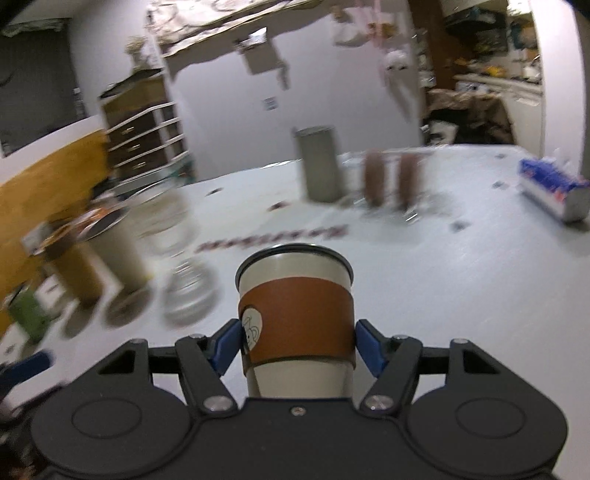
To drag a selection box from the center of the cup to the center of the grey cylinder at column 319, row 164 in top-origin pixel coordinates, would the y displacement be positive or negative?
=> Negative.
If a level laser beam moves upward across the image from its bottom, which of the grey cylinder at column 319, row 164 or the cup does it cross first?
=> The cup.
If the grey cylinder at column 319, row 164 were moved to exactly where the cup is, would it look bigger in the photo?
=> Yes.
